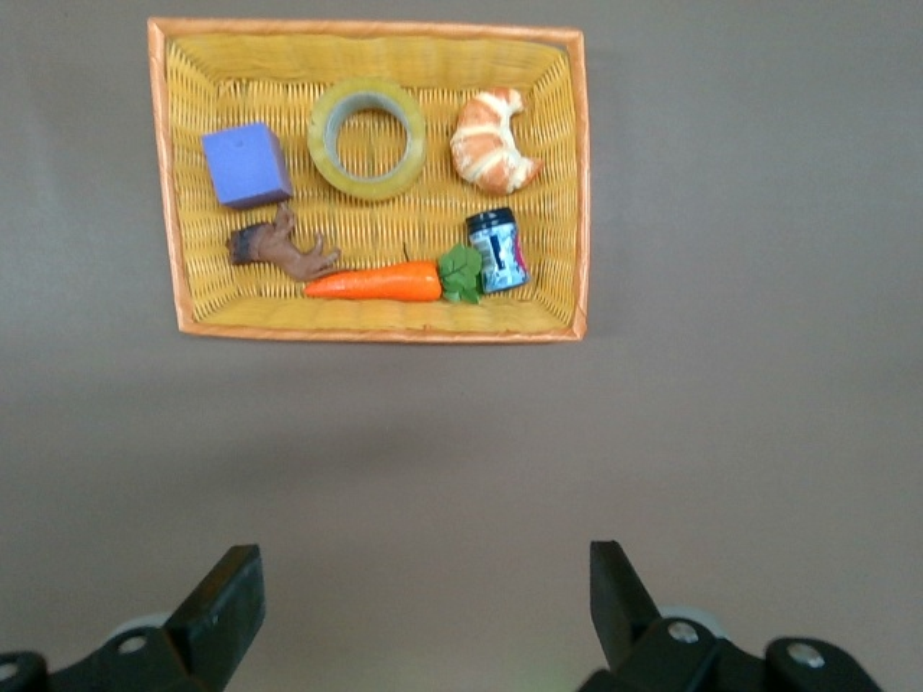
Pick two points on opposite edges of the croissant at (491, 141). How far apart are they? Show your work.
Real size ≈ 9.8 cm
Edge pixels: (476, 95), (508, 194)
Size in the image = √((508 - 476)² + (194 - 95)²) = 104 px
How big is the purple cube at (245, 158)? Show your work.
Real size ≈ 7.0 cm
Edge pixels: (237, 128), (257, 205)
Size in the image = √((257 - 237)² + (205 - 128)²) = 80 px
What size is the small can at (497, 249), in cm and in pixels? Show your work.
Real size ≈ 7.9 cm
Edge pixels: (488, 211), (507, 289)
Size in the image = √((507 - 488)² + (289 - 211)²) = 80 px
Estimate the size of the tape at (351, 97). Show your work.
Real size ≈ 11.1 cm
Edge pixels: (367, 78), (367, 199)
Size in the image = 199 - 78 = 121 px
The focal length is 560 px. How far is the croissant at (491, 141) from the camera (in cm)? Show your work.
Depth = focal length · real size / size in the image = 560 · 9.8 / 104 = 52.8 cm
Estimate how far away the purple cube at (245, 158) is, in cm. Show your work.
Depth = focal length · real size / size in the image = 560 · 7.0 / 80 = 49.0 cm
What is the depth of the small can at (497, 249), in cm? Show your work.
Depth = focal length · real size / size in the image = 560 · 7.9 / 80 = 55.3 cm
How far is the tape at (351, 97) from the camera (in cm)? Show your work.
Depth = focal length · real size / size in the image = 560 · 11.1 / 121 = 51.4 cm
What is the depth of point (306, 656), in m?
0.637
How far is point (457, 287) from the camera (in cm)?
56.1
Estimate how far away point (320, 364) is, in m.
0.600
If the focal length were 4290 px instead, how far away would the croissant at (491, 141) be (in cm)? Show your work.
Depth = focal length · real size / size in the image = 4290 · 9.8 / 104 = 404.2 cm
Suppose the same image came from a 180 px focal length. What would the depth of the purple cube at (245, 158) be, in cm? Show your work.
Depth = focal length · real size / size in the image = 180 · 7.0 / 80 = 15.8 cm
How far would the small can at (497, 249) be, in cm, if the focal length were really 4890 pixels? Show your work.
Depth = focal length · real size / size in the image = 4890 · 7.9 / 80 = 482.9 cm
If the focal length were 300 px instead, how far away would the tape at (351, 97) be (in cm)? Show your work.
Depth = focal length · real size / size in the image = 300 · 11.1 / 121 = 27.5 cm
